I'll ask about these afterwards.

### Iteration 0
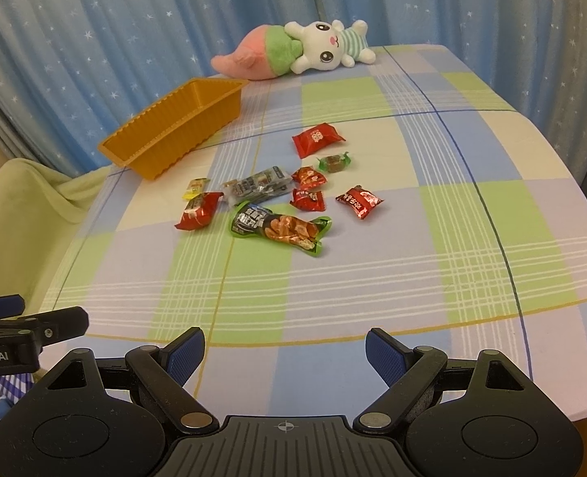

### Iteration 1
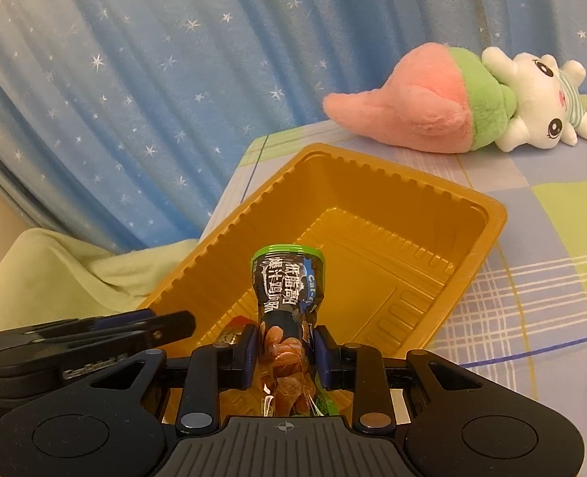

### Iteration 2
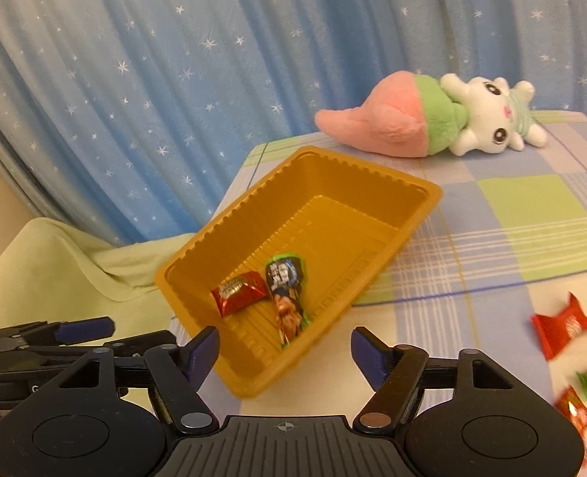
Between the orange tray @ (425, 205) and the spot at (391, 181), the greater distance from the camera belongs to the spot at (391, 181).
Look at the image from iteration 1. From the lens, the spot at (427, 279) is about 0.237 metres away.
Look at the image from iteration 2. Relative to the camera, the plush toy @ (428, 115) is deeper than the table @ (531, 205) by 0.059 metres.
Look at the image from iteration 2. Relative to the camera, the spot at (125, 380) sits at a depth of 0.074 metres.
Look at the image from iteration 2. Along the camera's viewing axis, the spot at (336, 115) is 0.489 metres out.
